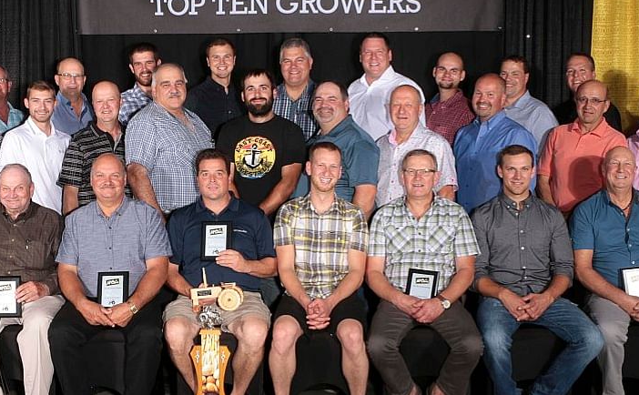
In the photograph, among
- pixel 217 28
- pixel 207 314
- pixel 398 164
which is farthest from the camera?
pixel 217 28

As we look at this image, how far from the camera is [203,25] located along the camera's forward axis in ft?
17.9

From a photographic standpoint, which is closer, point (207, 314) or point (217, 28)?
point (207, 314)

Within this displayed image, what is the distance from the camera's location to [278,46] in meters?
5.55

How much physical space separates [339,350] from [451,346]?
47 centimetres

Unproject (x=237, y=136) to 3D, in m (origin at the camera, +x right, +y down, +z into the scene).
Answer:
(-0.40, -0.29, 4.52)

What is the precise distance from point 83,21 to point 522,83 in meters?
2.53

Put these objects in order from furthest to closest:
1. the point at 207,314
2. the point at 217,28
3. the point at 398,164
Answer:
the point at 217,28 > the point at 398,164 > the point at 207,314

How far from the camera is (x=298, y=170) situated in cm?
454

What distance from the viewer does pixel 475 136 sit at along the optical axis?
4.80 metres

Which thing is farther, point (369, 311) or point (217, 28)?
point (217, 28)

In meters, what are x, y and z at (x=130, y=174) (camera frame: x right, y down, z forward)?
(-0.90, -0.11, 4.46)

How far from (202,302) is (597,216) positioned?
1.79 meters

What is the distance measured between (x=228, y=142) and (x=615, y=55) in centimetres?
244

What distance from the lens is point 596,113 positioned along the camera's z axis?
185 inches

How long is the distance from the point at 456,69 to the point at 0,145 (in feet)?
7.89

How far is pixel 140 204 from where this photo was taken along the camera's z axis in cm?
407

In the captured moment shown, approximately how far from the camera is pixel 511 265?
4181 millimetres

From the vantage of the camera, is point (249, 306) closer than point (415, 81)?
Yes

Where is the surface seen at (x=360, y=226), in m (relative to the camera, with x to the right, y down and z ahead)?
(0.17, 0.12, 4.09)

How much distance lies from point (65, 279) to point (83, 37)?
79.2 inches

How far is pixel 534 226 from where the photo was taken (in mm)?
4187

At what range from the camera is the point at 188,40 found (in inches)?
217
